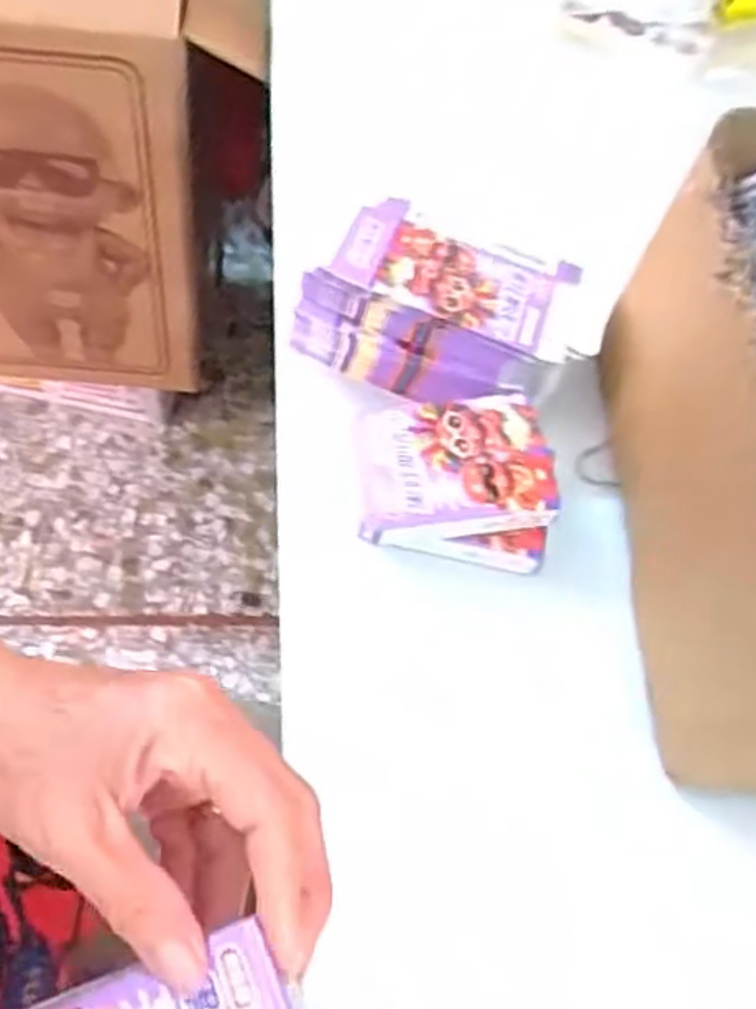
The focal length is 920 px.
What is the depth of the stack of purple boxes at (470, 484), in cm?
46.1
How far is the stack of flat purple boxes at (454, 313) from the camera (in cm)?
49.5
